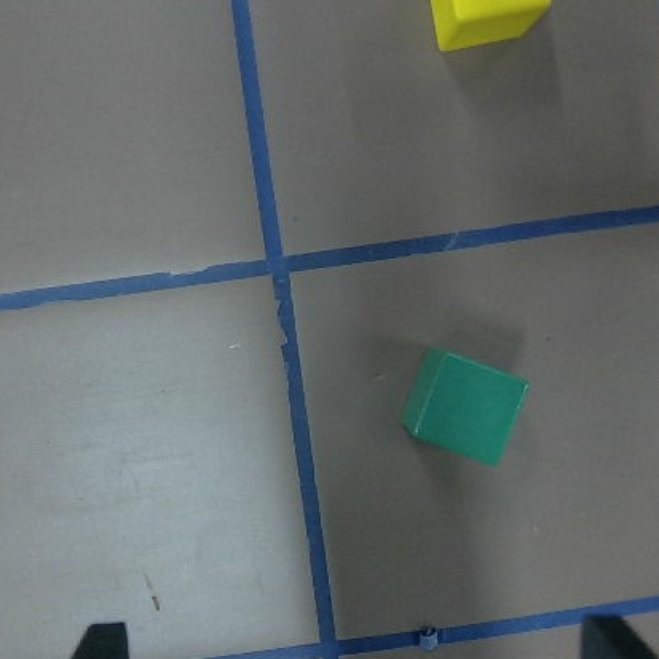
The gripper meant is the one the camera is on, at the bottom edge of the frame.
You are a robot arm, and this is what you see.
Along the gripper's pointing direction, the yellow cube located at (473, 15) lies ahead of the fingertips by 238 mm.
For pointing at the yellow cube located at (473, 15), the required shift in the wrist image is up.
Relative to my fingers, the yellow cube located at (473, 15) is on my right.
